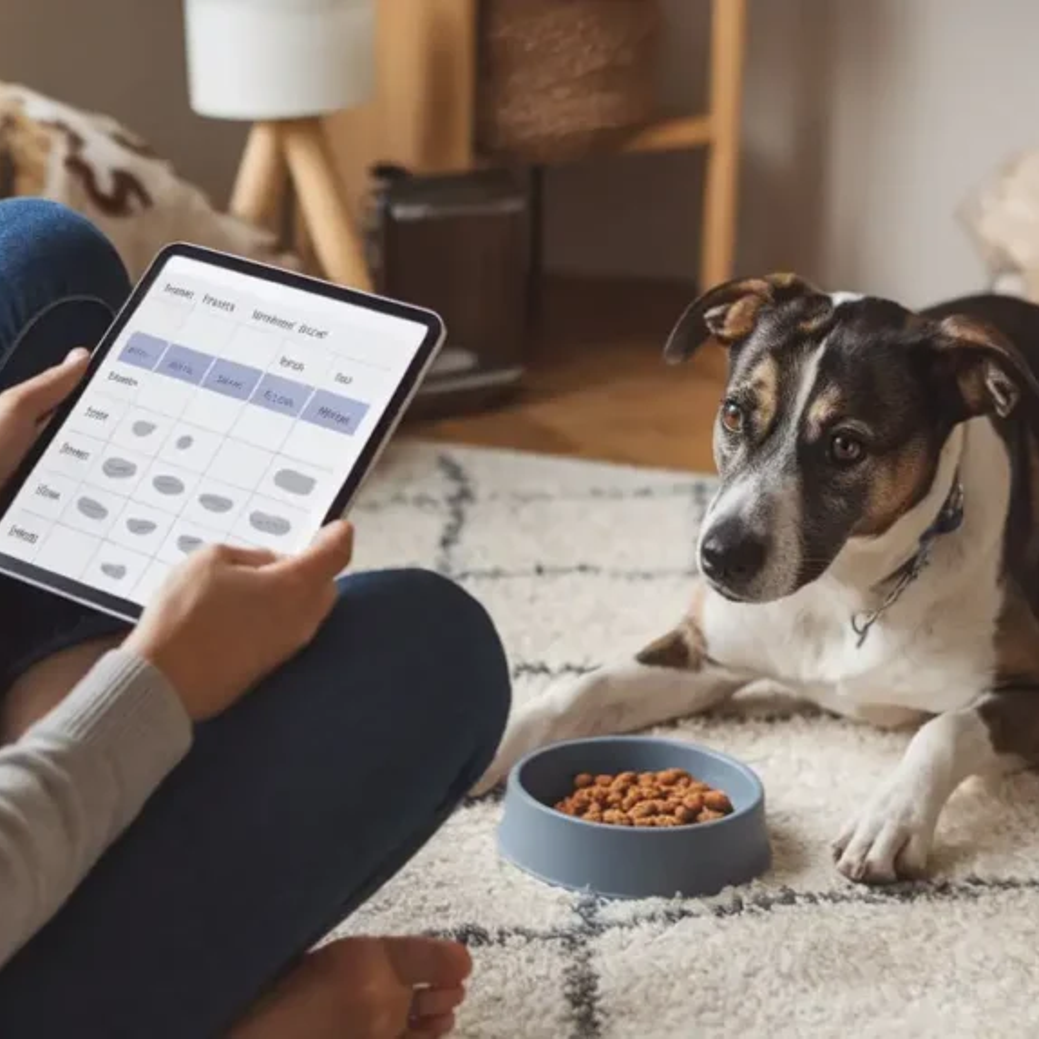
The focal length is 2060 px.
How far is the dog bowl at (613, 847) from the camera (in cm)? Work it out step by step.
Endpoints: (497, 827), (769, 828)
Physical size ~ 22.2 cm
Size in pixels = sqrt((769 - 497)**2 + (828 - 827)**2) = 272 px
Depth = focal length * physical size / size in pixels = 2060 * 22.2 / 272 = 168.1 cm
